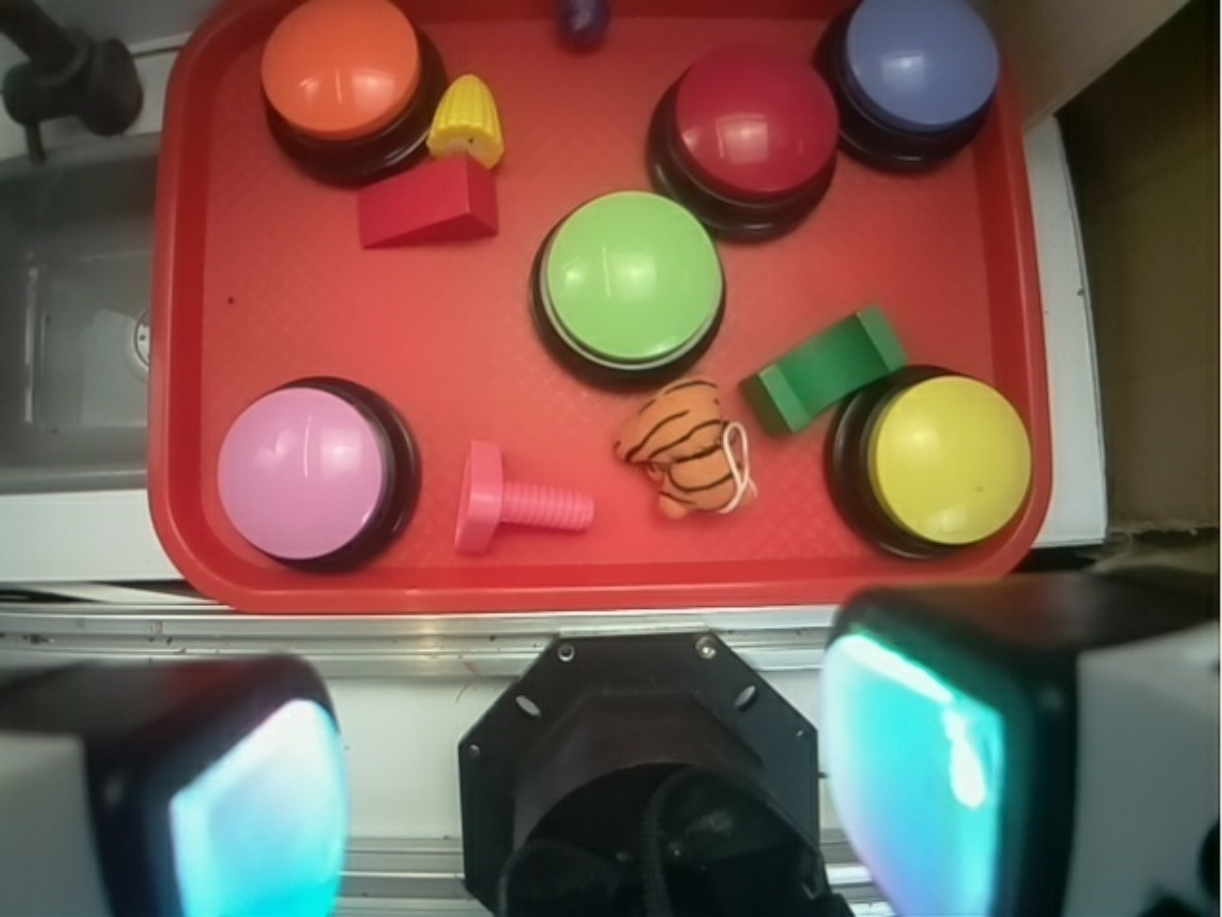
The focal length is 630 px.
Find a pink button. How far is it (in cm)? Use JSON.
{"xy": [308, 472], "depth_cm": 24.6}
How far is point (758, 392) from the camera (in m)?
0.270
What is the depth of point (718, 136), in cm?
26.0
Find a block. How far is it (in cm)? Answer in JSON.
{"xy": [436, 205], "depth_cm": 26.8}
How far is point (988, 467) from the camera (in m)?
0.250
